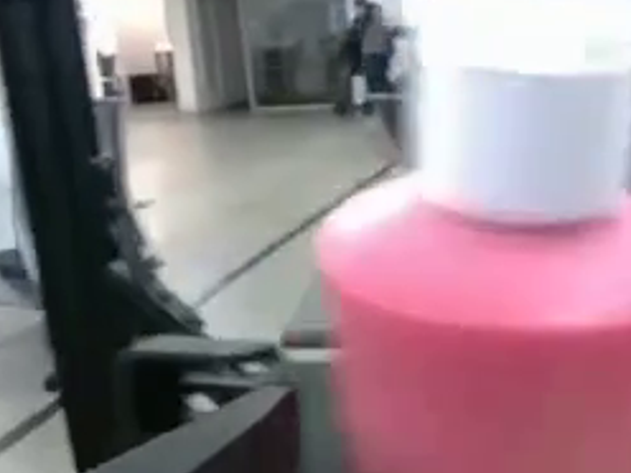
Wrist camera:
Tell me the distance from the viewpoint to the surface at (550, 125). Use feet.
0.3
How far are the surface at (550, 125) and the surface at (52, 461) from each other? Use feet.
8.8
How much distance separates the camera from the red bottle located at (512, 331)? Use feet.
0.3
